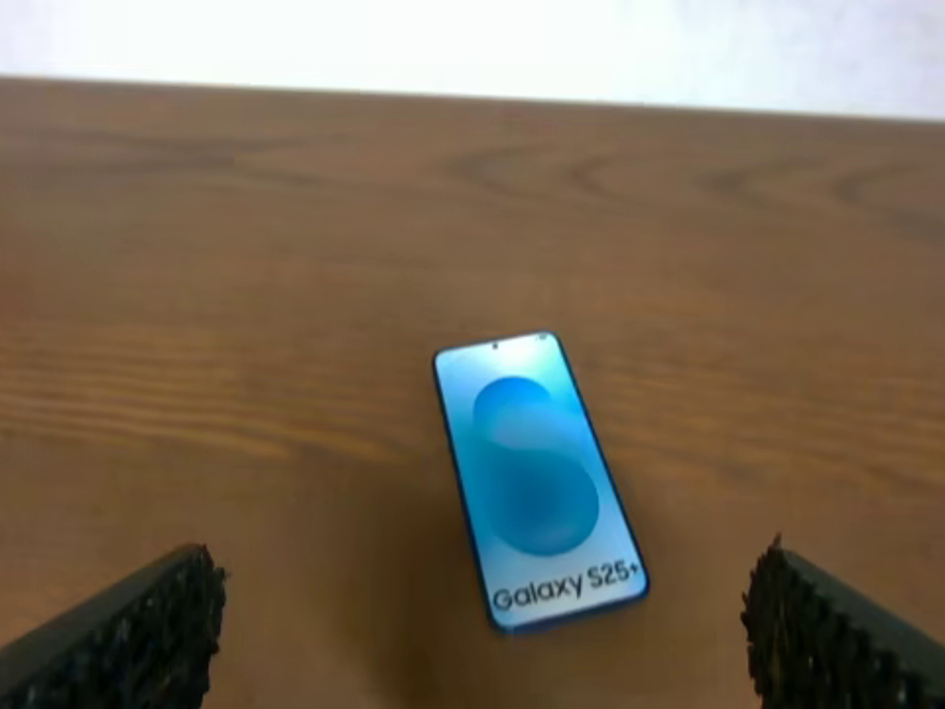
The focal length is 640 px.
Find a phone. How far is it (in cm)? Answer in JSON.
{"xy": [562, 570], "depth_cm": 29.0}
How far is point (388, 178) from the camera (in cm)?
47.8
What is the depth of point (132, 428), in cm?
34.1
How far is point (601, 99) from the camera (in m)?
0.55
